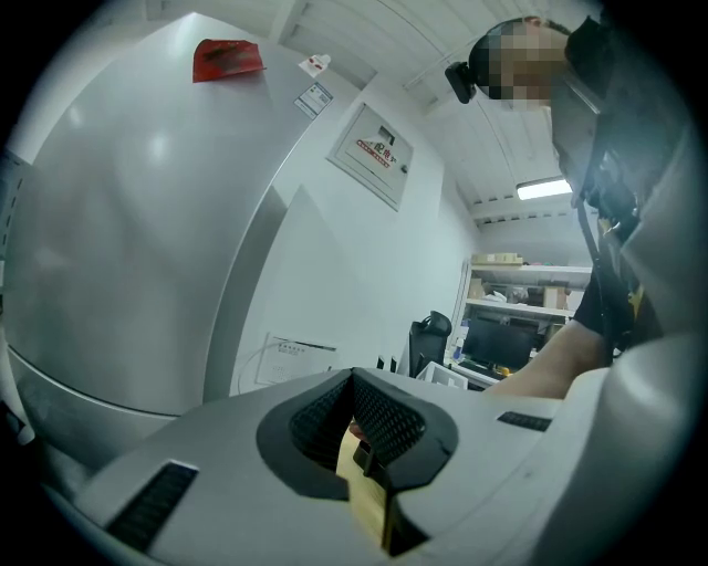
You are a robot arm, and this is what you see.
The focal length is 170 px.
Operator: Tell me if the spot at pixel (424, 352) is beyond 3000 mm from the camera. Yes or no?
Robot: No
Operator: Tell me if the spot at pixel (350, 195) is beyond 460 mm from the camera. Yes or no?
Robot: Yes
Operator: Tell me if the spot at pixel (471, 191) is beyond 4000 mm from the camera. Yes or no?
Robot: No
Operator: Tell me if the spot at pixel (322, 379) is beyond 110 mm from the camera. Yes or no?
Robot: No
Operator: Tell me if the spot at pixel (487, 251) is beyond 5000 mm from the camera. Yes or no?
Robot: No
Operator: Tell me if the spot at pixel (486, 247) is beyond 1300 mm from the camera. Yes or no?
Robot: Yes
